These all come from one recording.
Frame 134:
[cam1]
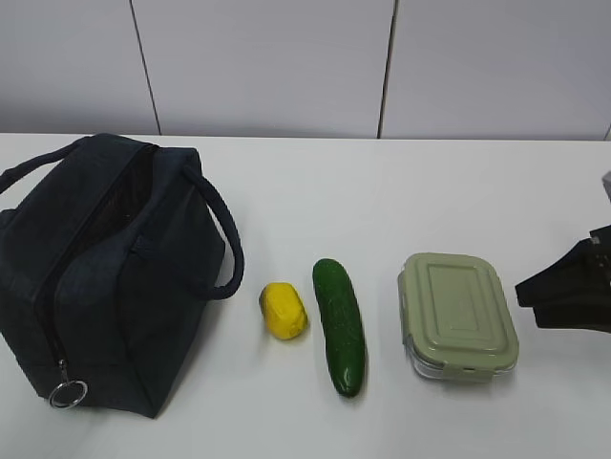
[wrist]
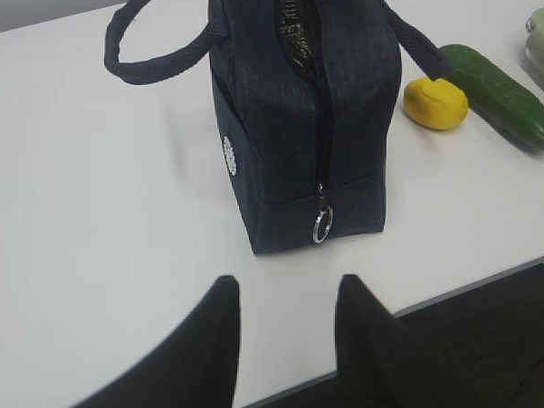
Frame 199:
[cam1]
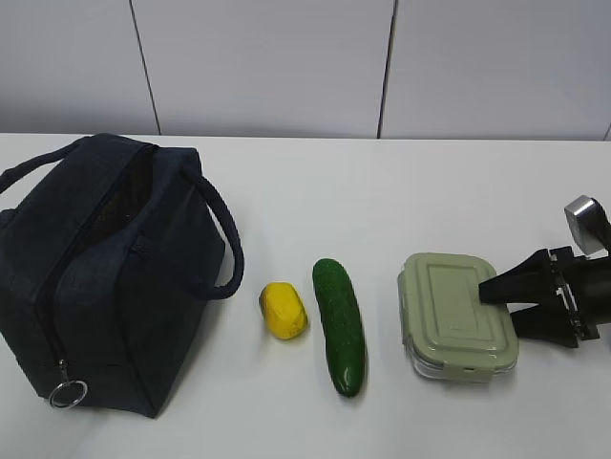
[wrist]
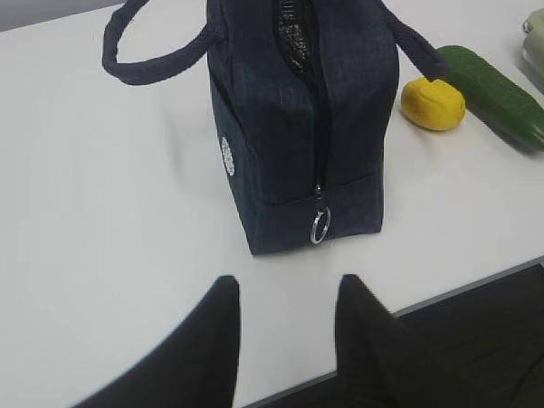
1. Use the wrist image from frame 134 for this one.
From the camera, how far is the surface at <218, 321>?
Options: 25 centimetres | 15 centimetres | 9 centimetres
9 centimetres
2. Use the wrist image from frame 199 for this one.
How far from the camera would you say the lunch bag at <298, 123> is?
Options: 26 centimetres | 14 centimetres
26 centimetres
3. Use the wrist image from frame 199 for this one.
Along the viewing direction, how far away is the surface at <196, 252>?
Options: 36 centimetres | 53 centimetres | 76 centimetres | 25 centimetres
36 centimetres
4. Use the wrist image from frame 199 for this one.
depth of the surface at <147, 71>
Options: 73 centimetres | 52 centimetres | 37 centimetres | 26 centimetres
26 centimetres
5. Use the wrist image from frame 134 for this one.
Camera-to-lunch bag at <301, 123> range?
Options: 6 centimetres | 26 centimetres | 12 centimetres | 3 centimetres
26 centimetres
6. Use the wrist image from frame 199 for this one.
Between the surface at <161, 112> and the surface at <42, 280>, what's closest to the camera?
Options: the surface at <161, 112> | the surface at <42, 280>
the surface at <42, 280>
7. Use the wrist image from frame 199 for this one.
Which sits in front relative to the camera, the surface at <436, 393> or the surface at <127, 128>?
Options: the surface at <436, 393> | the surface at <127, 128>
the surface at <436, 393>
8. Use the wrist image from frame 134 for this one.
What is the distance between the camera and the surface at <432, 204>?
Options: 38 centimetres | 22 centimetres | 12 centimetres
38 centimetres
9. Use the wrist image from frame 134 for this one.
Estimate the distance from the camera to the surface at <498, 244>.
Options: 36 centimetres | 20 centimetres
36 centimetres
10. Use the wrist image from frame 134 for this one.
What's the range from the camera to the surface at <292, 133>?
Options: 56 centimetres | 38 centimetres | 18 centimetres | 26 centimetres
26 centimetres
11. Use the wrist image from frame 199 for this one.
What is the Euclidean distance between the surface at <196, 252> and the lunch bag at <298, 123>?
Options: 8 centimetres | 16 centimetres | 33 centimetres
16 centimetres
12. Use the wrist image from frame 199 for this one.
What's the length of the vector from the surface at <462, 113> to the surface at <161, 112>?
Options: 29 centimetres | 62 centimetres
29 centimetres
